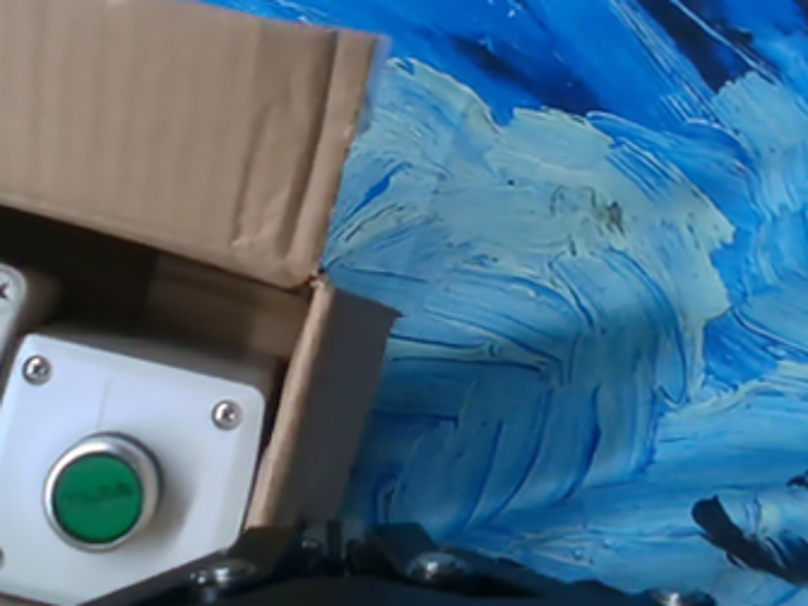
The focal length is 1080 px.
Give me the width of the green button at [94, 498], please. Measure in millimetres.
About 23 millimetres, judging by the image.
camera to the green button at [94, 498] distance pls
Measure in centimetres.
Roughly 28.5 centimetres from the viewpoint.
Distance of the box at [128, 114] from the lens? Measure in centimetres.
Looks like 22.1 centimetres.
